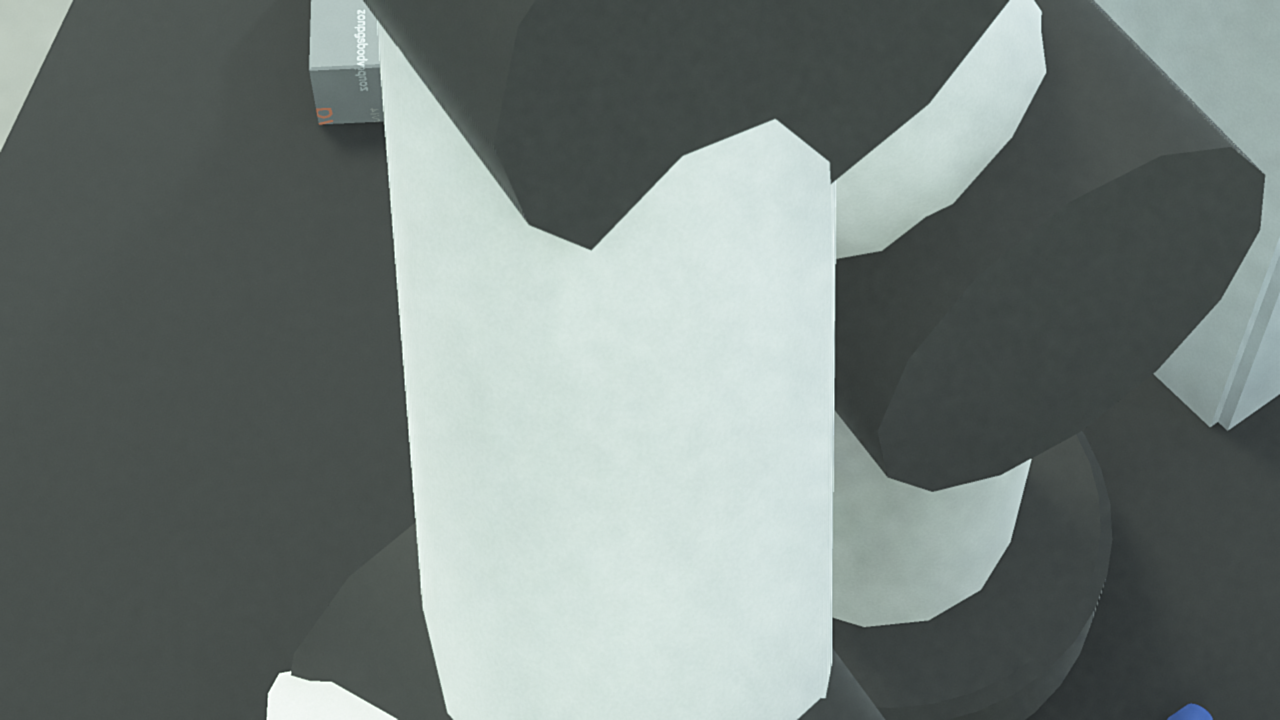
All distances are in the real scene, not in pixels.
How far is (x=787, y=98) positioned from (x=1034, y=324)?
0.455 feet

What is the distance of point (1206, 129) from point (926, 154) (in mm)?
73

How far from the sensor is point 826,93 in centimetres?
39.8

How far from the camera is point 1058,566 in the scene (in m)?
0.670

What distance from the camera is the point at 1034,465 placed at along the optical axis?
0.689 meters

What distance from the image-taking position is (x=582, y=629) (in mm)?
427

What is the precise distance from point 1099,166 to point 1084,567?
0.703 feet

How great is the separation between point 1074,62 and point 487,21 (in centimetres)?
19.2

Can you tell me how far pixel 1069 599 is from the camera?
66.4 centimetres

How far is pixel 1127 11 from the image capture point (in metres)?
0.662

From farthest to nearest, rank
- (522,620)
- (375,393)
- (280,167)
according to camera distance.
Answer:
(280,167), (375,393), (522,620)

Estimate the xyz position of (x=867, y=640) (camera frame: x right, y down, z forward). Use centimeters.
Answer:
(6.4, 7.9, 65.6)

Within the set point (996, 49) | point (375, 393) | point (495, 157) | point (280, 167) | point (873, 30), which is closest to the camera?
point (495, 157)

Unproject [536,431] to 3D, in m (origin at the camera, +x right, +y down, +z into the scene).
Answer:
(-0.018, 0.013, 0.412)

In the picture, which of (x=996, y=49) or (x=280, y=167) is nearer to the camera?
(x=996, y=49)

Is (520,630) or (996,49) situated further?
(996,49)

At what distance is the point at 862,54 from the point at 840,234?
3.78 inches

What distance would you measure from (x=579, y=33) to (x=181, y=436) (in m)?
0.418

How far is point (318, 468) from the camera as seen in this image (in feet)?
2.397

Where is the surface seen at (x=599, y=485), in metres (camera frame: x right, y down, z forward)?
(-0.007, 0.022, 0.414)

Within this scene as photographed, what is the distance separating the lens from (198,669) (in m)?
0.691

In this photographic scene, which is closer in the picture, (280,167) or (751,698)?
(751,698)

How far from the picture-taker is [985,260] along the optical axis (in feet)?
1.574
